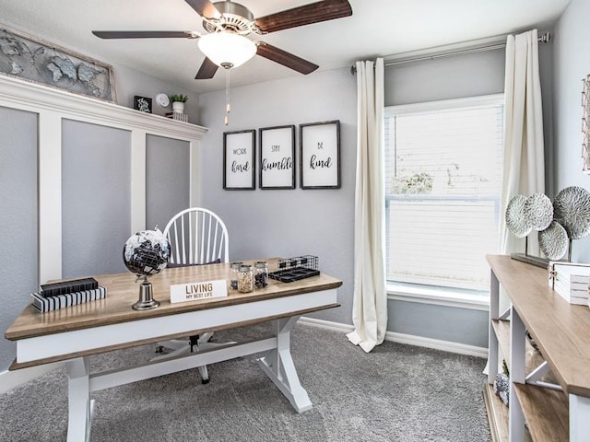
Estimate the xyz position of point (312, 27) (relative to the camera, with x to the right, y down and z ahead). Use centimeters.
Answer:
(12, -133, 232)

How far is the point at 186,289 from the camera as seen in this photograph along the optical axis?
60.2 inches

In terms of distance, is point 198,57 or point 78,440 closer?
point 78,440

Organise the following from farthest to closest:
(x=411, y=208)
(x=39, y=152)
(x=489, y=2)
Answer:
1. (x=411, y=208)
2. (x=39, y=152)
3. (x=489, y=2)

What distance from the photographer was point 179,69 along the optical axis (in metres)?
3.14

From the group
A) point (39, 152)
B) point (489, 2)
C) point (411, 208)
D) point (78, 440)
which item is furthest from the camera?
point (411, 208)

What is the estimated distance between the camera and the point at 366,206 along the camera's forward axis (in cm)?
285

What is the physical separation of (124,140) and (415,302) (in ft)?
9.40

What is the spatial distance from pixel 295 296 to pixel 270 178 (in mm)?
1880

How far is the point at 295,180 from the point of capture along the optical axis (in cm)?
329

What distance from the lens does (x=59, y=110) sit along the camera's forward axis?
2.47 metres

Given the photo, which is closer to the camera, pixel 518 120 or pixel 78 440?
pixel 78 440

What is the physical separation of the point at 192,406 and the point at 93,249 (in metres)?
1.58

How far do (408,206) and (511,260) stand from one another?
1052 mm

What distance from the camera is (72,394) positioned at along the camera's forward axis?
151cm

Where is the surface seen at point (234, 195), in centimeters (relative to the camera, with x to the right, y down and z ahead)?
(-65, -27, 365)

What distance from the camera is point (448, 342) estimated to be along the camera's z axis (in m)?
2.72

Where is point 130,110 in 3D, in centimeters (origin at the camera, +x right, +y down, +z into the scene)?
(-141, -95, 291)

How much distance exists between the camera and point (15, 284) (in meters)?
2.30

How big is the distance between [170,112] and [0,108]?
1494 millimetres

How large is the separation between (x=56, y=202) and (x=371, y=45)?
2.63m

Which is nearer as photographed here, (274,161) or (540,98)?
(540,98)

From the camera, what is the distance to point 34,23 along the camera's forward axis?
2.31 metres
